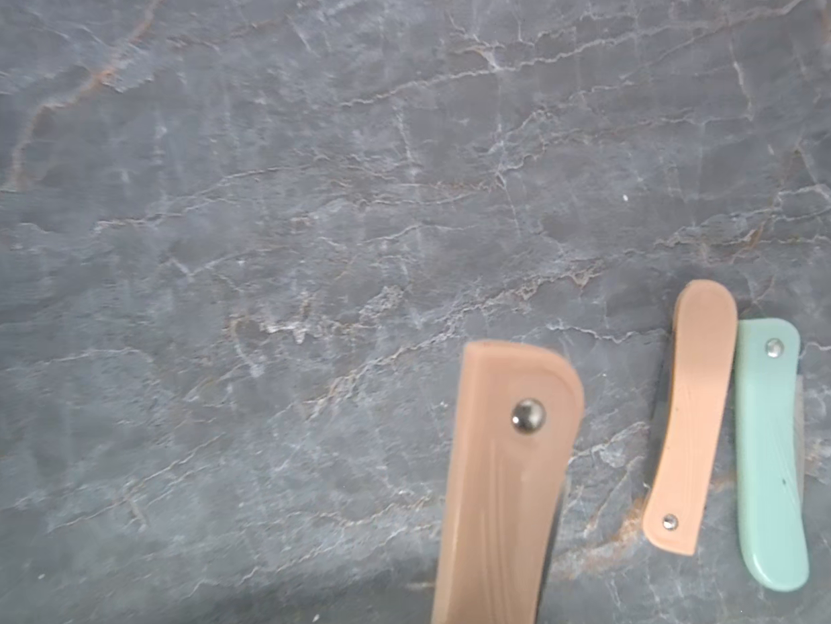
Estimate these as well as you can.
gripper aperture needed for the teal knife in cm? Leave out the unit. Answer: 2.7
